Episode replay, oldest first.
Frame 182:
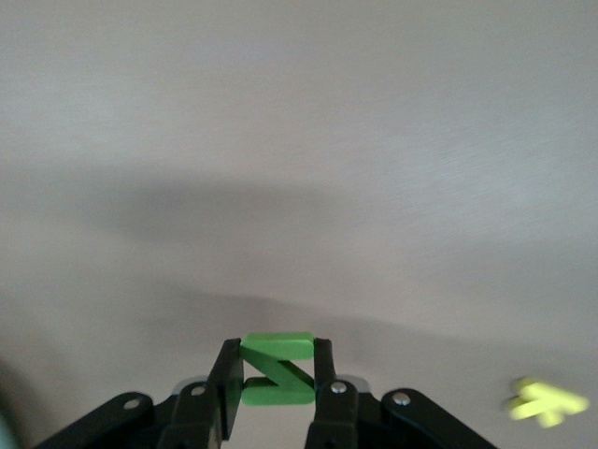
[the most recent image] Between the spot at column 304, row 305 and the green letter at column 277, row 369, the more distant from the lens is the spot at column 304, row 305.
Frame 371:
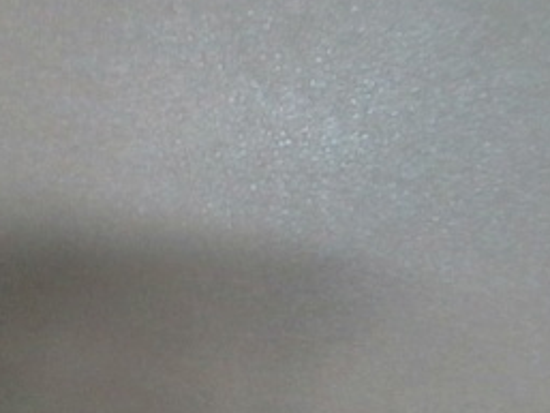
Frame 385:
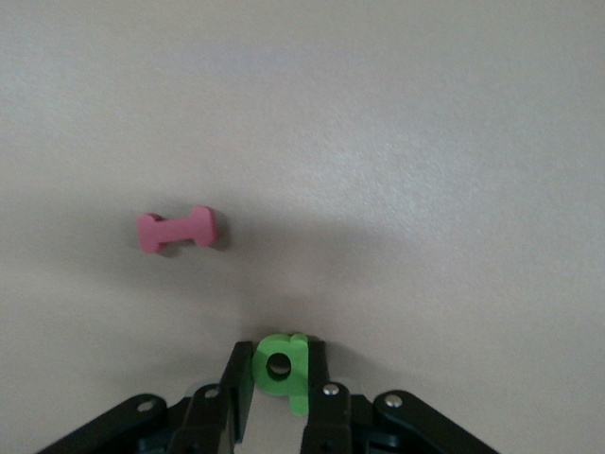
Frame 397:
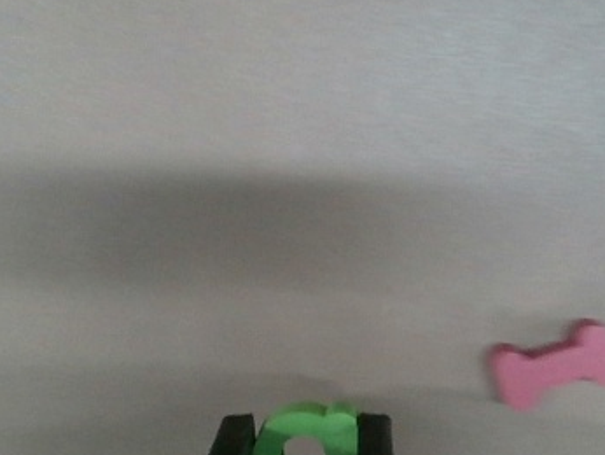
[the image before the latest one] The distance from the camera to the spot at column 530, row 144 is 15 centimeters.
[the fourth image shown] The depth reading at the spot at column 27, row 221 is 19 centimeters.
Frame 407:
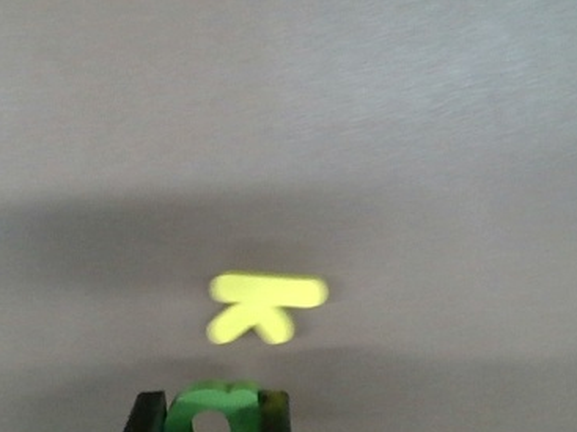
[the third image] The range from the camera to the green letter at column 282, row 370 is 15 centimeters.
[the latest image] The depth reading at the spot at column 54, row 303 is 19 centimeters.
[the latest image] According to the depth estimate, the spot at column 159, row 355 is 20 centimeters from the camera.
